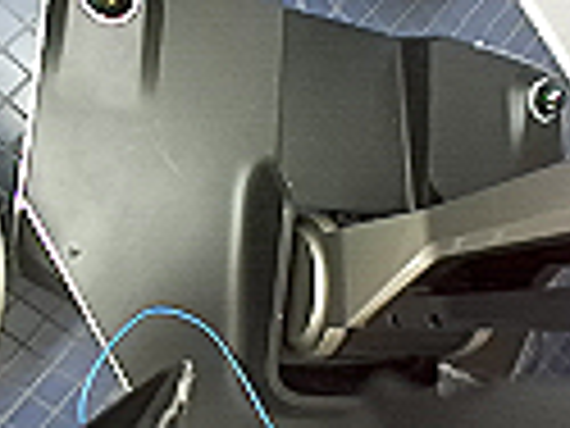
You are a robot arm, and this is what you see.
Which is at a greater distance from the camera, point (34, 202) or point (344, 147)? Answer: Point (344, 147)
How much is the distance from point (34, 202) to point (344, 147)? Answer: ~32.0 centimeters
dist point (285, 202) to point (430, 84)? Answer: ~25.7 centimeters
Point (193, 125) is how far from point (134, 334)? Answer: ~19.5 centimeters
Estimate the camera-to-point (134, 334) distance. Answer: ~33.0 centimeters
